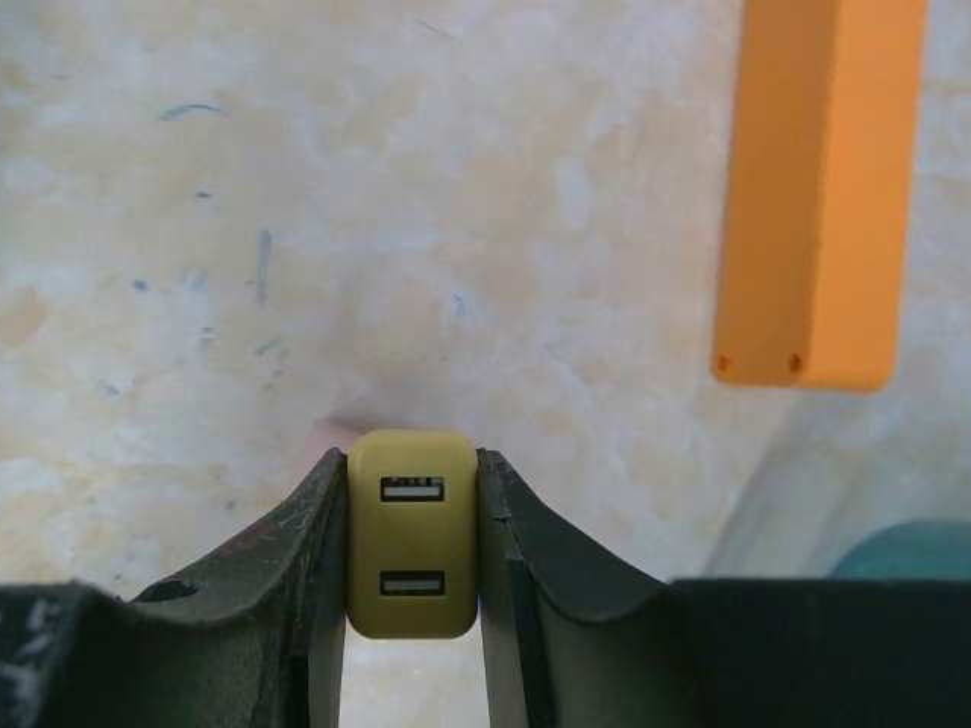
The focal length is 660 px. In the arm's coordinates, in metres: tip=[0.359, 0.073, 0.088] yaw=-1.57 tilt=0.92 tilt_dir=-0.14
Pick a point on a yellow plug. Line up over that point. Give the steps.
Yellow plug: at (413, 584)
Spot straight below the gripper: (421, 458)
Gap right in the image ~ -0.004 m
Gap up in the image ~ -0.022 m
Image right, in the arm's axes = (cos(yaw), sin(yaw)) = (cos(-1.57), sin(-1.57)) = (0.001, -1.000)
Image up, in the arm's axes = (-sin(yaw), cos(yaw)) = (1.000, 0.001)
Move = gap right * image right + gap up * image up = -0.004 * (0.001, -1.000) + (-0.022) * (1.000, 0.001) = (-0.022, 0.004) m
Goal = tip + move = (0.359, 0.073) + (-0.022, 0.004) = (0.337, 0.077) m
Length of the move = sqrt((-0.022)**2 + 0.004**2) = 0.022 m
Lined up to begin with (within 0.02 m)? 0.022 >= 0.02, so no
